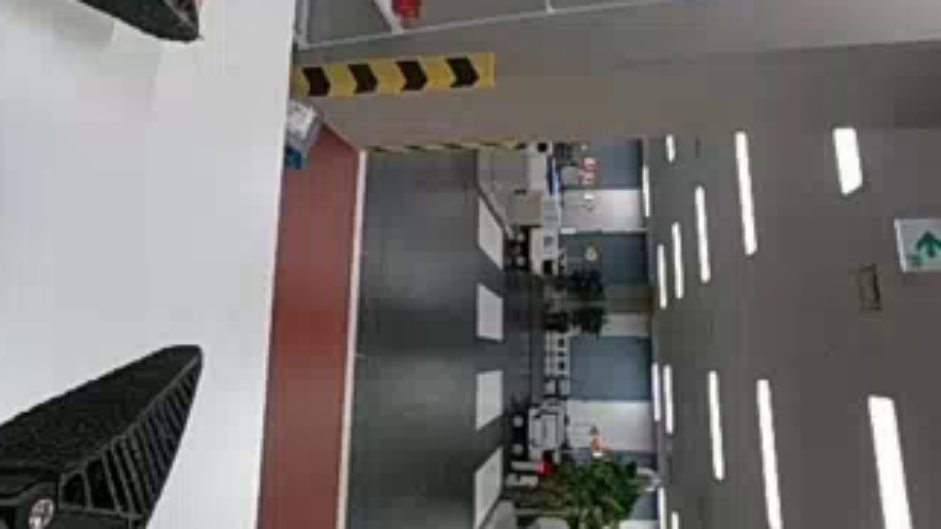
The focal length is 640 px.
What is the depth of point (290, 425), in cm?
250.2
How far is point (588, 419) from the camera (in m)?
12.716
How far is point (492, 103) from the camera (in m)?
2.510
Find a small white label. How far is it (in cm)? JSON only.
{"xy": [930, 244], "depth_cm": 264.7}
